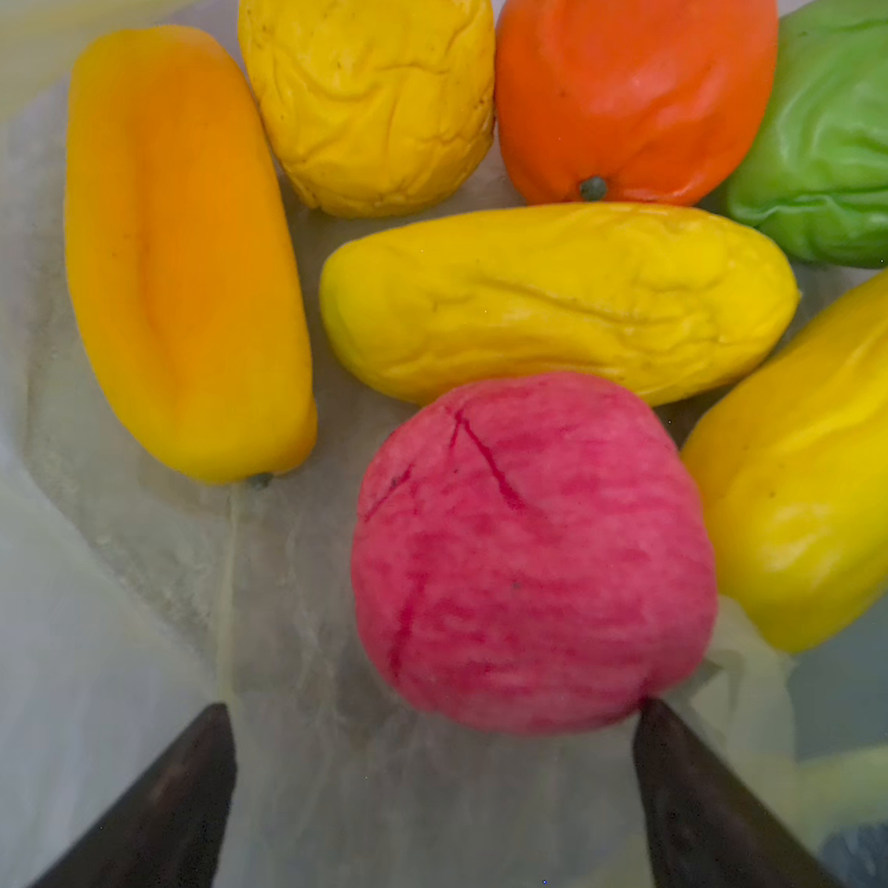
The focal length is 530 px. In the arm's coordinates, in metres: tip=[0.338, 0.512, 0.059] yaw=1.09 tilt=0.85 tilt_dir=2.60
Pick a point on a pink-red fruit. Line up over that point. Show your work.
Pink-red fruit: pixel (527, 551)
Where the gripper would land: (414, 710)
Gap right in the image ≈ 0.016 m
Gap up in the image ≈ 0.026 m
Image right, in the arm's axes = (cos(yaw), sin(yaw)) = (cos(1.09), sin(1.09)) = (0.462, 0.887)
Image up, in the arm's axes = (-sin(yaw), cos(yaw)) = (-0.887, 0.462)
Move = gap right × image right + gap up × image up = 0.016 × (0.462, 0.887) + 0.026 × (-0.887, 0.462) = (-0.016, 0.026) m
Target = tip + move = (0.338, 0.512) + (-0.016, 0.026) = (0.322, 0.538) m
Length of the move = √((-0.016)² + 0.026²) = 0.031 m
Lined up already (within 0.02 m)? 0.031 ≥ 0.02, so no
